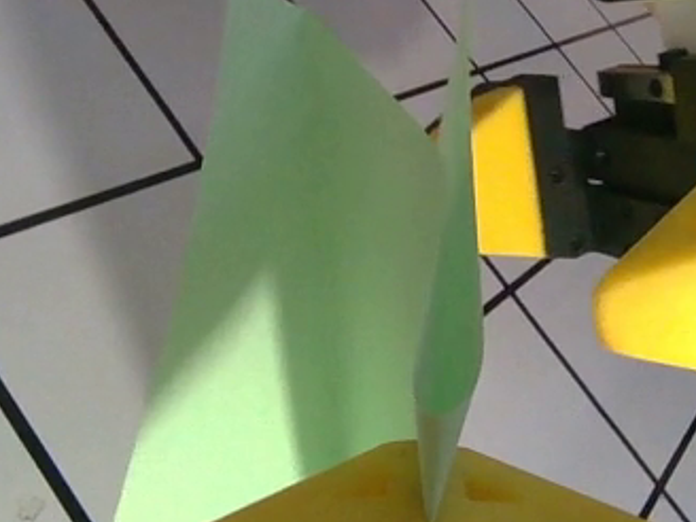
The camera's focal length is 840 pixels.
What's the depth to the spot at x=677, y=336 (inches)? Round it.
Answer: The spot at x=677, y=336 sits about 6 inches away.
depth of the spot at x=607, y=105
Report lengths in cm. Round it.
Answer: Looks like 51 centimetres.
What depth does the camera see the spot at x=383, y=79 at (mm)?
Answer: Estimated at 383 millimetres.
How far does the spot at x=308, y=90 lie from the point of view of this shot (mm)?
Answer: 114 millimetres, roughly.
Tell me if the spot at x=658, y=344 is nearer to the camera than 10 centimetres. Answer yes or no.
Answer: No
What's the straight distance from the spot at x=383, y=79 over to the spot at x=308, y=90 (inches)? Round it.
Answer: 11 inches
